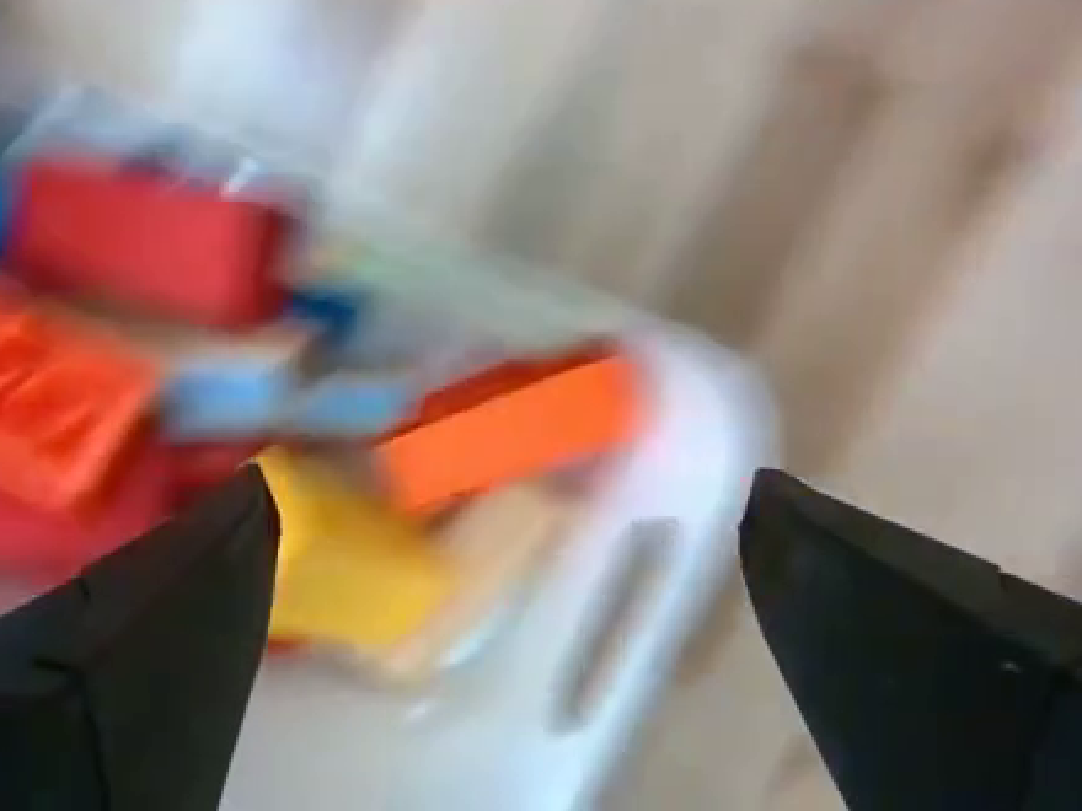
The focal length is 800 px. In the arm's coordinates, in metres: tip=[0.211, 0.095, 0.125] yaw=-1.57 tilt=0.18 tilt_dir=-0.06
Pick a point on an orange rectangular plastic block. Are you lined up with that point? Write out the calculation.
Orange rectangular plastic block: pixel (537, 414)
Where the gripper would land: (470, 392)
Offset right in the picture: about 0.015 m
Offset up in the picture: about -0.004 m
Picture right, in the arm's axes = (cos(yaw), sin(yaw)) = (cos(-1.57), sin(-1.57)) = (0.001, -1.000)
Picture up, in the arm's axes = (-sin(yaw), cos(yaw)) = (1.000, 0.001)
Move = offset right * picture right + offset up * picture up = 0.015 * (0.001, -1.000) + (-0.004) * (1.000, 0.001) = (-0.004, -0.015) m
New position = tip + move = (0.211, 0.095) + (-0.004, -0.015) = (0.207, 0.080) m
Length of the move = sqrt((-0.004)^2 + (-0.015)^2) = 0.016 m
Lined up (within 0.02 m)? 0.016 < 0.02, so yes
